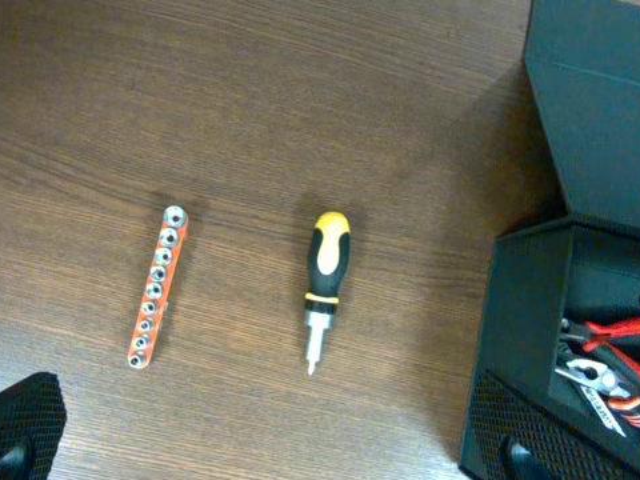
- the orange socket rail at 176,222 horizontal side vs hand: Left.
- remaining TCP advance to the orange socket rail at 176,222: 22.4 cm.
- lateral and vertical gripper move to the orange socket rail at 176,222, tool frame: Left 6.9 cm, then down 5.7 cm.
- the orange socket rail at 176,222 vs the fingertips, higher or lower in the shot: Higher.
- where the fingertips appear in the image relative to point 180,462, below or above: Above.
